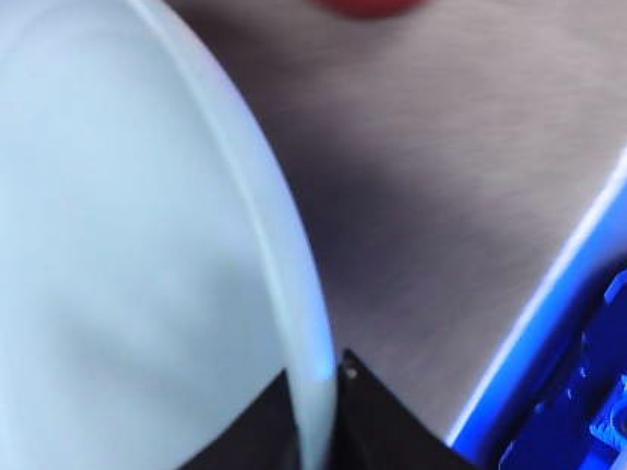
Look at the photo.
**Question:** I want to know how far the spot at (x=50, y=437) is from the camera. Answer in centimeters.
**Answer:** It's roughly 20.6 cm from the lens.

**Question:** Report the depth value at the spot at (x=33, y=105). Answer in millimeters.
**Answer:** 191 mm from the camera.

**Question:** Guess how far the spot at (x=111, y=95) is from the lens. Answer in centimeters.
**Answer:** The spot at (x=111, y=95) sits about 16.8 cm away.

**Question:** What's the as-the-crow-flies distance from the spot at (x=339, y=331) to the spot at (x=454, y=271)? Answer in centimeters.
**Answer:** Just about 4.8 cm.

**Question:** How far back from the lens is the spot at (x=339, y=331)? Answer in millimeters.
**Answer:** Roughly 257 mm from the viewpoint.

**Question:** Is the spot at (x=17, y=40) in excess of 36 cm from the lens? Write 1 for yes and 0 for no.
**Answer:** 0

